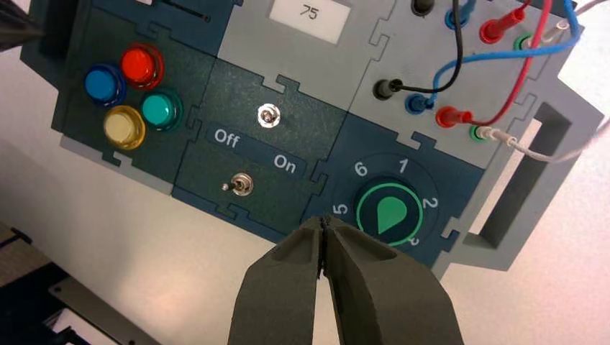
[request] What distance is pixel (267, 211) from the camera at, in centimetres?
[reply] That's 22.6 centimetres.
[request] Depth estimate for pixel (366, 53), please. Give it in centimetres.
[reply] Approximately 19.9 centimetres.
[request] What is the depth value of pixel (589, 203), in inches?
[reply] Maybe 10.6 inches.
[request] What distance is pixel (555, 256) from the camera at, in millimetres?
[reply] Pixel (555, 256) sits about 282 millimetres away.
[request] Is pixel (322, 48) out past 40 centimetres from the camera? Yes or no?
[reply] no
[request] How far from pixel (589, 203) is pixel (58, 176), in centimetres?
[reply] It comes to 53.4 centimetres.
